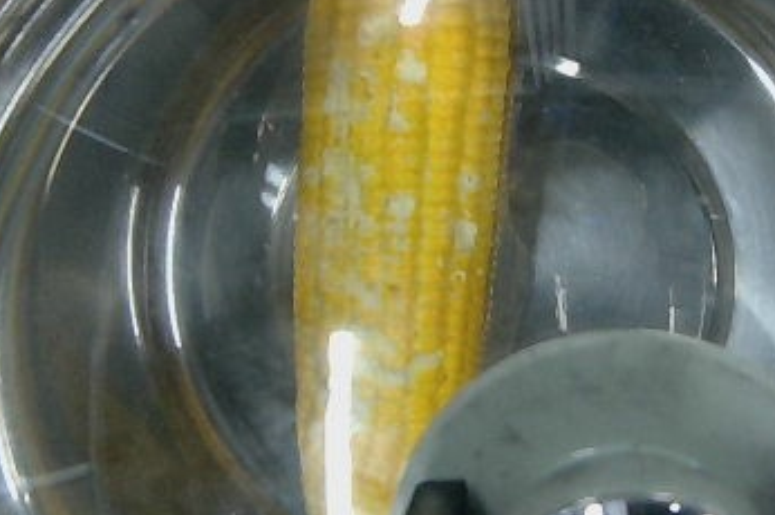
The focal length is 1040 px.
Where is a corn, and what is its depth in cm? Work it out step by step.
Pixel: (408, 43)
Edge pixels: (297, 264), (489, 275)
Size in pixels = √((489 - 297)² + (275 - 264)²) = 192 px
Actual size ≈ 4.7 cm
Distance from the camera = focal length × actual size / size in pixels = 1040 × 4.7 / 192 = 25.5 cm
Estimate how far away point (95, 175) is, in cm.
20.9
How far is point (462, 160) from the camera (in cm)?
24.6
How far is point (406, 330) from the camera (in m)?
0.250
